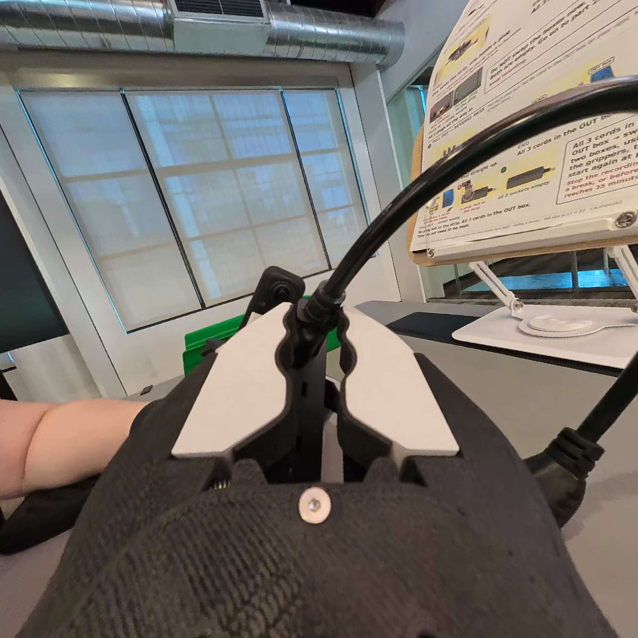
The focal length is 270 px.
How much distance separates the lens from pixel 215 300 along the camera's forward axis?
281.0cm

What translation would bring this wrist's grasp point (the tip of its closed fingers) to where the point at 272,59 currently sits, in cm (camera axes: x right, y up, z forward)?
(-48.0, 268.2, 262.9)

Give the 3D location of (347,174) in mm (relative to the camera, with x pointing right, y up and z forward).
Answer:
(358, 1815, 3373)

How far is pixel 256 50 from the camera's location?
2.176 m

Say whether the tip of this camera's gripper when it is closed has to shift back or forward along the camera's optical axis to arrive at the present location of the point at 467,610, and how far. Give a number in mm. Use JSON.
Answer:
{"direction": "back", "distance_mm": 107}

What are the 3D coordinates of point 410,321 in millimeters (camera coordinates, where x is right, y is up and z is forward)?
(191, -6, 562)

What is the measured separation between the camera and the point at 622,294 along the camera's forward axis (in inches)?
82.04

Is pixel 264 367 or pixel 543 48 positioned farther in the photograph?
pixel 543 48

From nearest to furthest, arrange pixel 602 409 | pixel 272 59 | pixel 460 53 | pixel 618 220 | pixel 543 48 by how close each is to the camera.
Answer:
pixel 602 409
pixel 618 220
pixel 543 48
pixel 460 53
pixel 272 59

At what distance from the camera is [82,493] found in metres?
0.269

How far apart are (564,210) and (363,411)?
310 millimetres

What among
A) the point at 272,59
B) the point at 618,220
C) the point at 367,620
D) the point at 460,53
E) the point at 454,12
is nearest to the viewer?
the point at 367,620

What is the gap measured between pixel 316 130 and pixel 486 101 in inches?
136.07

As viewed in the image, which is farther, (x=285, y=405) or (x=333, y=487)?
(x=285, y=405)

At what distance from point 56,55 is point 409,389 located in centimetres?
338.6

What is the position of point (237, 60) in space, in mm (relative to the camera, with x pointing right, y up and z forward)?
(-797, 2528, 2615)

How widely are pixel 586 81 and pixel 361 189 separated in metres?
3.491

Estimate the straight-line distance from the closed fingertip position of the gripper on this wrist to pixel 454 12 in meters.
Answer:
3.465

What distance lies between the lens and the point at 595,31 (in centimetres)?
23.7

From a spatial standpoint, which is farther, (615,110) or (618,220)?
(618,220)

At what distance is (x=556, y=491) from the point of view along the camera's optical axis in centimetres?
13.6

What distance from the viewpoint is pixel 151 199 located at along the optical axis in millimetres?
2522

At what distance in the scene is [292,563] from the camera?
0.043 metres

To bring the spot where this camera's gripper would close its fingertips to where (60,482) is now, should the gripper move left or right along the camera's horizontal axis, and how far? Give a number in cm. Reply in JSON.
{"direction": "left", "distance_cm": 27.5}

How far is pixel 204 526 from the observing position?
4.7cm

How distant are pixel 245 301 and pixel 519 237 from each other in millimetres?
2797

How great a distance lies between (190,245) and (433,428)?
3024 millimetres
